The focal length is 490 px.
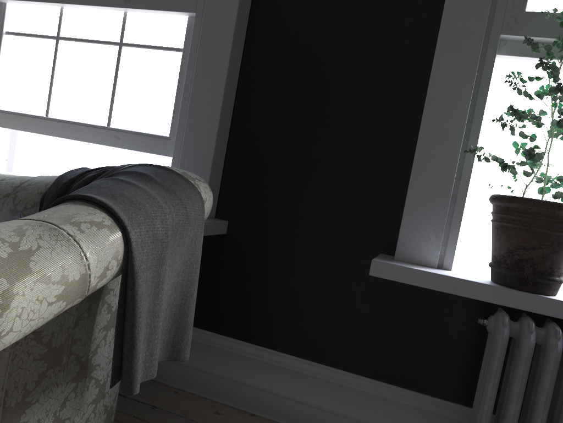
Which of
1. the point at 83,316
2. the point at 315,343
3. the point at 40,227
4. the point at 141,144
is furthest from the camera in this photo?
the point at 141,144

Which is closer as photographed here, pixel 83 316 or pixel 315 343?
pixel 83 316

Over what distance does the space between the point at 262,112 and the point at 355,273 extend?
0.91 m

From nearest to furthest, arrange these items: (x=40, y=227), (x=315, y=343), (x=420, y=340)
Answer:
(x=40, y=227), (x=420, y=340), (x=315, y=343)

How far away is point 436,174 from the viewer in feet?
6.71

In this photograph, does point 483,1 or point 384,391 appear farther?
point 384,391

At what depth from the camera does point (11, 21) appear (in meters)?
2.87

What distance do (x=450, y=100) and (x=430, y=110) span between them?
0.29 ft

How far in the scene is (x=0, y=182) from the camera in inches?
86.6

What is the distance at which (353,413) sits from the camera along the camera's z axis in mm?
2289

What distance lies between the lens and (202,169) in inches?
93.8

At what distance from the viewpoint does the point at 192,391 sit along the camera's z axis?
8.29ft

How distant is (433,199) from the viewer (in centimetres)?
205

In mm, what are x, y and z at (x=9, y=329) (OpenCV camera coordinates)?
(-477, 189, 855)

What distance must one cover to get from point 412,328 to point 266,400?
2.62ft

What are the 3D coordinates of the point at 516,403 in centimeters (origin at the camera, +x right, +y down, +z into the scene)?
(84, 65, 173)

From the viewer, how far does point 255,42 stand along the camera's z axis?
2434 millimetres

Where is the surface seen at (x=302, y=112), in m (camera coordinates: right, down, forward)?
(0.10, -0.53, 2.37)

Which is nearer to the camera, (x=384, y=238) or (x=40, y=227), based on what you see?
(x=40, y=227)

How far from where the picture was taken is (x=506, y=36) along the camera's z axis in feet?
6.54

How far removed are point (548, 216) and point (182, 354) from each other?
135 cm

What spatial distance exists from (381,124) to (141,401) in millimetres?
1739

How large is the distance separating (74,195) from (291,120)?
1393mm
